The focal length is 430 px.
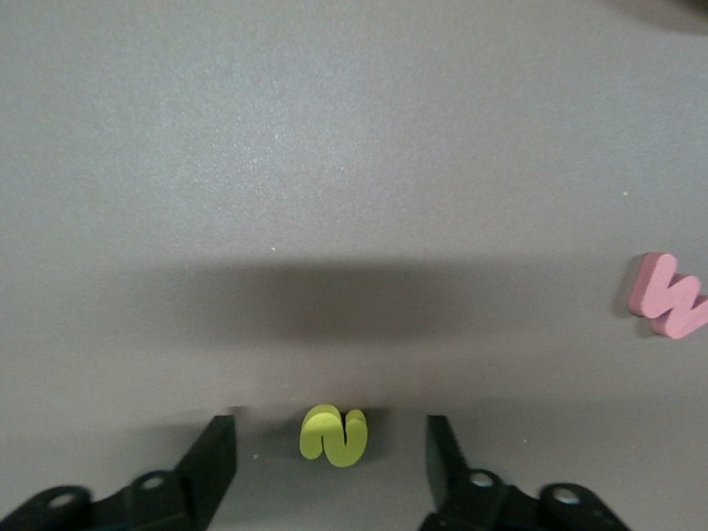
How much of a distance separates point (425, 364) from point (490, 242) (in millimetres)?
52

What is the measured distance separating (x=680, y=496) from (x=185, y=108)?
9.93 inches

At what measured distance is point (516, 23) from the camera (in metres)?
0.151

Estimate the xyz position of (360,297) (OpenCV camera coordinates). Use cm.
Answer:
(0.1, 1.0, 15.8)

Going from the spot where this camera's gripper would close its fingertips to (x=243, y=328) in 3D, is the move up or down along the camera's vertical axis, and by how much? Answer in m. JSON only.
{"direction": "up", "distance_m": 0.041}

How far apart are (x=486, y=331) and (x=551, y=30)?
112 mm

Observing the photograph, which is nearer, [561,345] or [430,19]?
[430,19]

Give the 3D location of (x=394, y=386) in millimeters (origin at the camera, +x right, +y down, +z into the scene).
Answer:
(14, 44, 164)

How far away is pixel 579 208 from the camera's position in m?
0.162

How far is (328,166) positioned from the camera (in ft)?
0.495

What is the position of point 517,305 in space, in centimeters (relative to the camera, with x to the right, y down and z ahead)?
(6.1, 1.4, 16.5)

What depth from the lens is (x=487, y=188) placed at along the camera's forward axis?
0.517 feet

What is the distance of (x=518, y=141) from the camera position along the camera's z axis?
0.513ft

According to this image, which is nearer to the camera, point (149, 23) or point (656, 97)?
point (149, 23)

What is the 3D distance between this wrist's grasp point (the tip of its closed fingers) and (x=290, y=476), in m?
0.023

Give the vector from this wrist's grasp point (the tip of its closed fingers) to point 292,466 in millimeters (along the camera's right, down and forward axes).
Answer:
(-15, 13, 0)

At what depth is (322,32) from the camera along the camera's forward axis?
0.145 meters

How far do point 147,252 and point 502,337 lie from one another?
135 mm

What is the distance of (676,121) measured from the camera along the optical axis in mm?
161

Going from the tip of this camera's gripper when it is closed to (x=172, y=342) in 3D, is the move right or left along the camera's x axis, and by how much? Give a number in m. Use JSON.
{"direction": "left", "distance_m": 0.056}

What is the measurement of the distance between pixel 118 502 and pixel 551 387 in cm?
15.3

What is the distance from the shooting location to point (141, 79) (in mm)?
141

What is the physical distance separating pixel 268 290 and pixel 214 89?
0.071 meters

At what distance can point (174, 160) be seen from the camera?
146 mm

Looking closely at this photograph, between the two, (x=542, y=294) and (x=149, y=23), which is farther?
(x=542, y=294)
